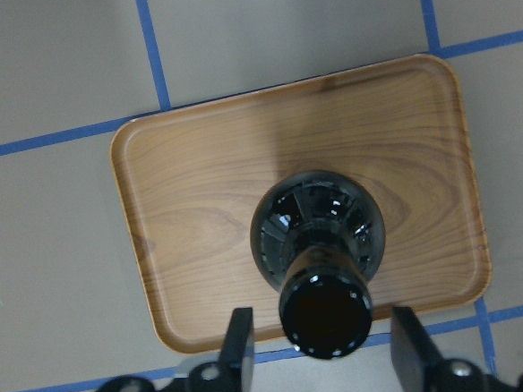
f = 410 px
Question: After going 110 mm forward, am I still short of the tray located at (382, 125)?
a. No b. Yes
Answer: b. Yes

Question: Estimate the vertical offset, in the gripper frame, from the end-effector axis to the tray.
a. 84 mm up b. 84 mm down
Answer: a. 84 mm up

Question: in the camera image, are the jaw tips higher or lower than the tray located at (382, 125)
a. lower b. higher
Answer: a. lower

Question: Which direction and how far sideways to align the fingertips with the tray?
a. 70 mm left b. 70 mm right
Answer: b. 70 mm right

